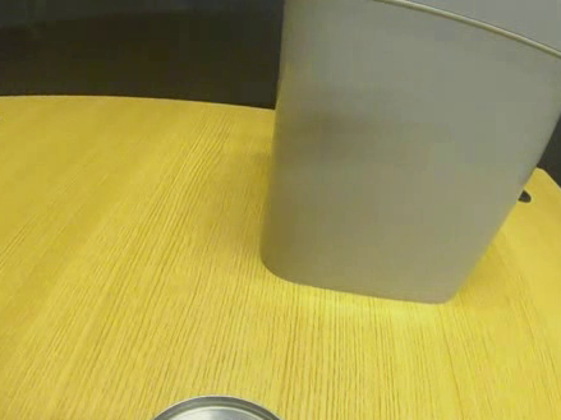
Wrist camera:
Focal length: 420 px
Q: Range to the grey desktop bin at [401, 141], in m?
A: 0.252 m.
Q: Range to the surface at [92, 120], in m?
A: 0.568 m.
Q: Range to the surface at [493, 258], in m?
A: 0.407 m.
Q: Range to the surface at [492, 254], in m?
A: 0.413 m.
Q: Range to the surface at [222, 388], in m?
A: 0.229 m.
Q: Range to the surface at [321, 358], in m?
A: 0.265 m.
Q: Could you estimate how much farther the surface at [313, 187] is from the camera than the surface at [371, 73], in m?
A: 0.057 m.
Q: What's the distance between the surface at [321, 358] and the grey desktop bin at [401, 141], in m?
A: 0.174 m.
